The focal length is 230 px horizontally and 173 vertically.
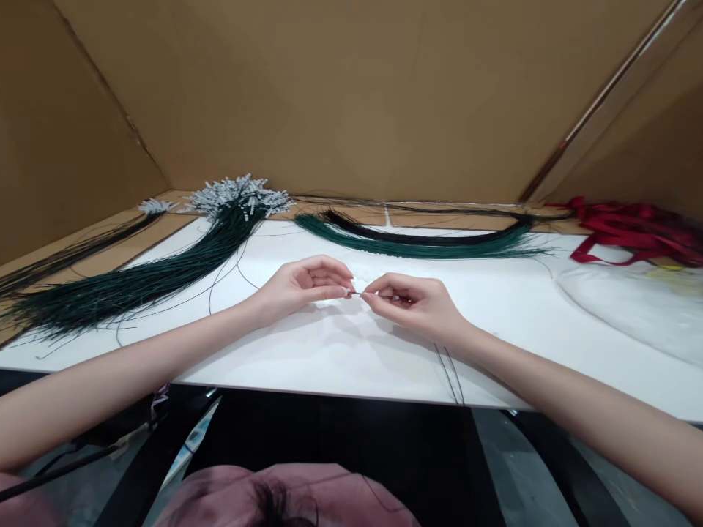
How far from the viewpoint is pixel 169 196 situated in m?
0.599

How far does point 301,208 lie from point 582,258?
1.855ft

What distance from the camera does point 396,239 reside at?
0.458 metres

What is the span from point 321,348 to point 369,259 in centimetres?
20.9

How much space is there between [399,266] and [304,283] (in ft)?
0.584

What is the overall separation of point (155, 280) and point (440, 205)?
62.8 centimetres

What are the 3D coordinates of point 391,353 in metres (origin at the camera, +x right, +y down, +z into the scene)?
(0.043, 0.130, 0.251)

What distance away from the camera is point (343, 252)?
0.409 m

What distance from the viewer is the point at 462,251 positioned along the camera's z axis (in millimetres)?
434

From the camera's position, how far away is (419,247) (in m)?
0.435

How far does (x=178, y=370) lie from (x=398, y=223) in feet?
1.585

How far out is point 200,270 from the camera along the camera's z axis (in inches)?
13.15

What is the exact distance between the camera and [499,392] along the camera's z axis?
0.736 ft

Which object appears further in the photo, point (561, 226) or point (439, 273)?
point (561, 226)

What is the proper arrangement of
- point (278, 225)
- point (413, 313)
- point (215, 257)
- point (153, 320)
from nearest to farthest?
point (413, 313) → point (153, 320) → point (215, 257) → point (278, 225)

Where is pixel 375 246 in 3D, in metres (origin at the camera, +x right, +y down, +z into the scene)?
(0.042, -0.040, 0.424)

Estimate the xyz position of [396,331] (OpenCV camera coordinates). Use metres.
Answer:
(0.054, 0.108, 0.277)

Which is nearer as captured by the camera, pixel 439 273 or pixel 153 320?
pixel 153 320

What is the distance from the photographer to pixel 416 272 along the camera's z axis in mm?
372

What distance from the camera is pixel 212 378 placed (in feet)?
0.709

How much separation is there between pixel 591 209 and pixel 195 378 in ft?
2.789

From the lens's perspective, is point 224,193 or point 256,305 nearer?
point 256,305

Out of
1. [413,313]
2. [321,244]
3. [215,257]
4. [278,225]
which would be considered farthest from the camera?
[278,225]
